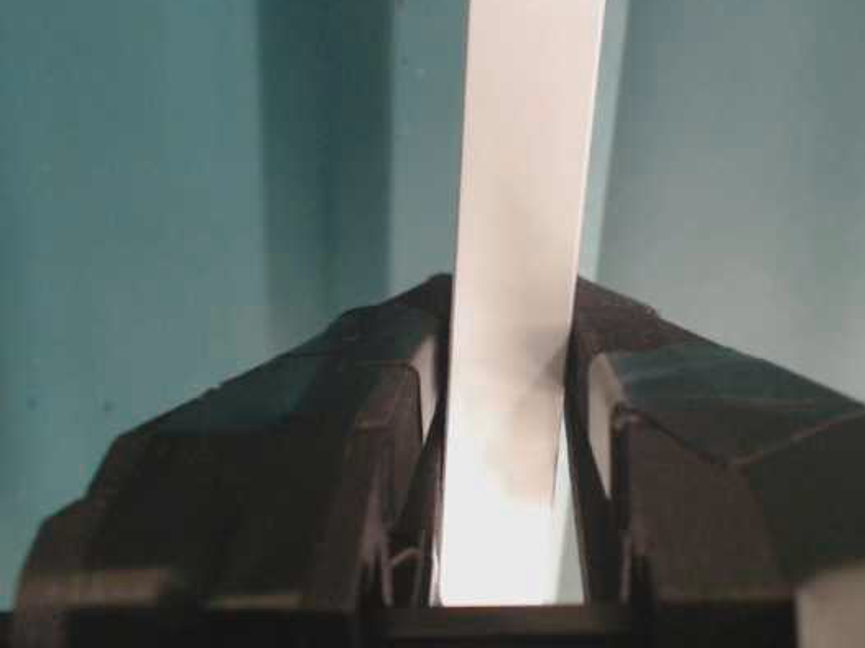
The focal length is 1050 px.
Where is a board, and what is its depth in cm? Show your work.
Location: (535, 106)
Opposite edges: (457, 227), (580, 234)
Span in the image = sqrt((580 - 457)^2 + (234 - 227)^2) = 123 px
True span: about 1.5 cm
Distance = focal length * true span / span in the image = 1050 * 1.5 / 123 = 12.8 cm
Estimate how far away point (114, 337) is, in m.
0.26
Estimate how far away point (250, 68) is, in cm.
23.5
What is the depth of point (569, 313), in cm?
13.1
